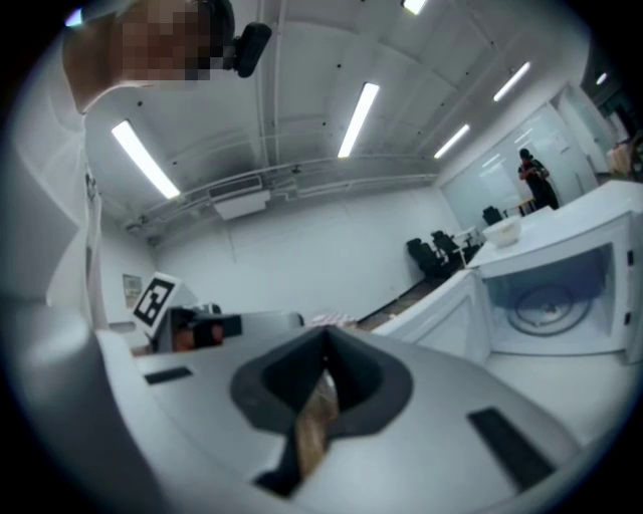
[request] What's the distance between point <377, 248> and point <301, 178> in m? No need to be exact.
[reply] Looks like 2.4 meters.
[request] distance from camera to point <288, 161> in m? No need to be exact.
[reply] I'd estimate 3.1 meters.
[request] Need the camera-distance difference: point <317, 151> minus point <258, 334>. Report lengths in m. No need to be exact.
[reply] 3.0 meters, approximately.
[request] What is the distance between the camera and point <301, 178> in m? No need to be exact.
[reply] Somewhere near 3.3 meters.
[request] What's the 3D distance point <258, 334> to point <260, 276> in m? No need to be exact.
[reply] Somewhere around 3.0 meters.
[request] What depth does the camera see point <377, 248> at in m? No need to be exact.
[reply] Point <377, 248> sits about 3.5 meters away.
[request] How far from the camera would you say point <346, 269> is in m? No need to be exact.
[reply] Estimated at 3.2 meters.
